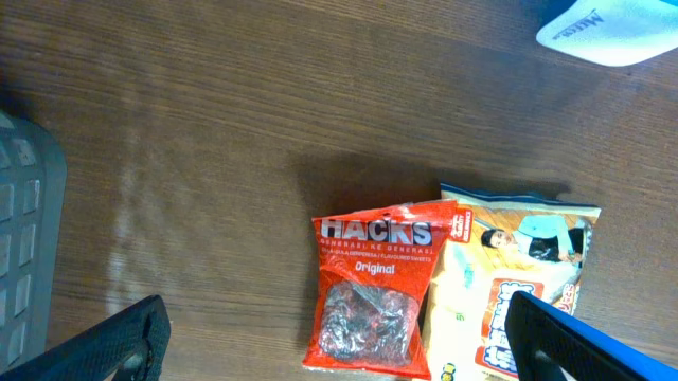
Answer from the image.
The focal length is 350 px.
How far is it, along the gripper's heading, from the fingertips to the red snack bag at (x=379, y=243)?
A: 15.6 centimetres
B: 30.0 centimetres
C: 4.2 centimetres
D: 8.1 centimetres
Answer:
A: 15.6 centimetres
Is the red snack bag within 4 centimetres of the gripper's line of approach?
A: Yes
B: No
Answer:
B: No
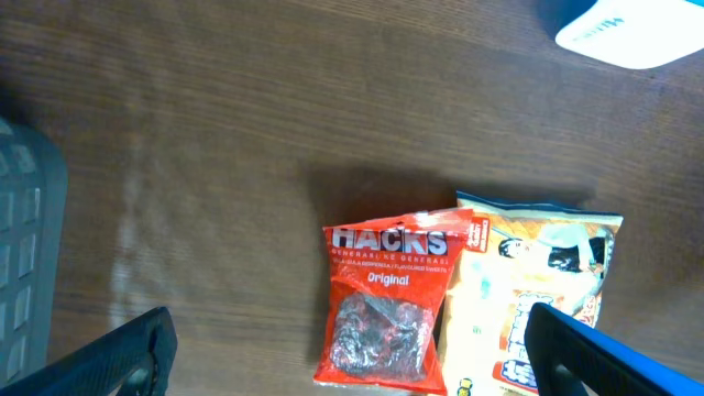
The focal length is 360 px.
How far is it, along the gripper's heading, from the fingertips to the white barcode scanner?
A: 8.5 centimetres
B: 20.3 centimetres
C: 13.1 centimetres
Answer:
B: 20.3 centimetres
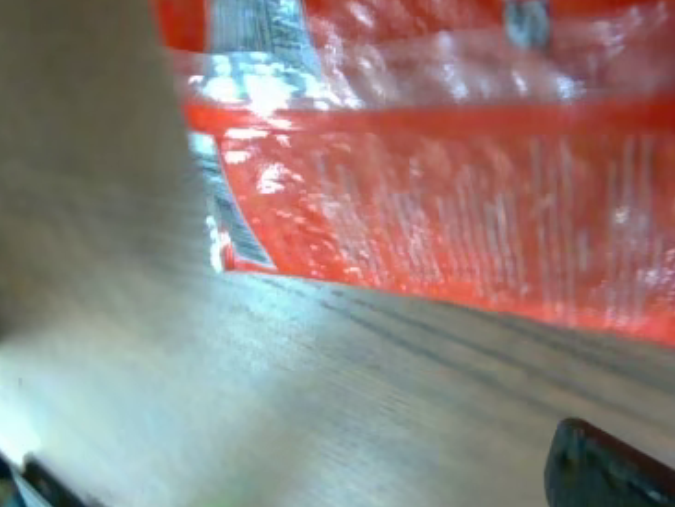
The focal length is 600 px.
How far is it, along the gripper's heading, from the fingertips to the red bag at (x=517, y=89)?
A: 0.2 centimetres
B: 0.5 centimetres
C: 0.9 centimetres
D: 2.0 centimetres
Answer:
D: 2.0 centimetres
